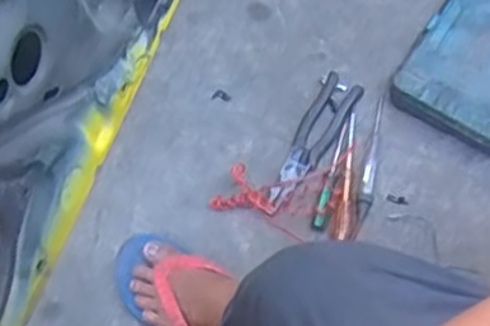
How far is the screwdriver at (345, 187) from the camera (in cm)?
100.7
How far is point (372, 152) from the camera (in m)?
1.017
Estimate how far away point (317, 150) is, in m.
1.030
